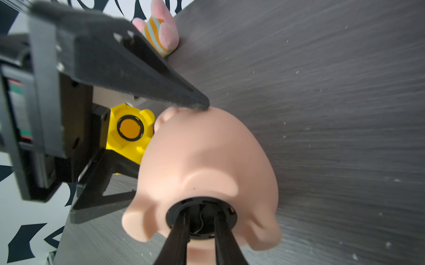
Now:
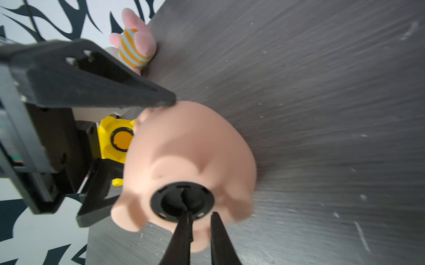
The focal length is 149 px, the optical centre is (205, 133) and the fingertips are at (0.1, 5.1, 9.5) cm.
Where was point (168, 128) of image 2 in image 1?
[203, 135]
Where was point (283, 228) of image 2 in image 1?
[291, 258]
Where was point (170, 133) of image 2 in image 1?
[206, 142]
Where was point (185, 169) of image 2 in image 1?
[221, 186]
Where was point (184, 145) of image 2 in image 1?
[222, 159]
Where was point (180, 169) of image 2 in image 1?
[216, 184]
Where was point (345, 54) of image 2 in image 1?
[387, 93]
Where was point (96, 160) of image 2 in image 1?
[100, 150]
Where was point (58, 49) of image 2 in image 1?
[106, 22]
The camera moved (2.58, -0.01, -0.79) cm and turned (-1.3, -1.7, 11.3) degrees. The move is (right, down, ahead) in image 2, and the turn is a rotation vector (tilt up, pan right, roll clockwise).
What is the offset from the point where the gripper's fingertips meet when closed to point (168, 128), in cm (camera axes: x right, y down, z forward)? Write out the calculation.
In image 1: (203, 135)
Lens distortion: small
With the camera's turn undone = (203, 135) rotated by (1.3, 1.7, -11.3) degrees = (207, 132)
Shift in x = 207 - 168 = 39 px
Pixels from centre = 207 - 205 = 2 px
Depth = (focal length * move right - pixels from centre * move ahead) / shift = (149 * 2.58 - 2 * (-0.79)) / 39 = (384.42 - (-1.58)) / 39 = 386 / 39 = 9.9 cm
Right of the camera = (x - centre x) * depth / focal length = (168 - 205) * 9.9 / 149 = -2.5 cm
Down from the camera = (y - centre y) * depth / focal length = (128 - 133) * 9.9 / 149 = -0.3 cm
Offset = (right, down, depth) - fingertips = (-2.5, -0.3, 9.9) - (0.1, 5.1, 9.5) = (-2.6, -5.4, 0.4) cm
Would the fingertips close on that exact spot? no
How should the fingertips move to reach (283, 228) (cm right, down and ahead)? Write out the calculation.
In image 1: (291, 258)
Lens distortion: small
With the camera's turn undone = (291, 258) rotated by (1.3, 1.7, -11.3) degrees = (318, 235)
Shift in x = 318 - 283 = 35 px
Pixels from centre = 318 - 205 = 113 px
Depth = (focal length * move right - pixels from centre * move ahead) / shift = (149 * 2.58 - 113 * (-0.79)) / 35 = (384.42 - (-89.27)) / 35 = 473.69 / 35 = 13.5 cm
Right of the camera ≈ 7.0 cm
Down from the camera ≈ 8.0 cm
Offset = (right, down, depth) - fingertips = (7.0, 8.0, 13.5) - (0.1, 5.1, 9.5) = (6.9, 2.9, 4.0) cm
Would the fingertips close on that exact spot? no
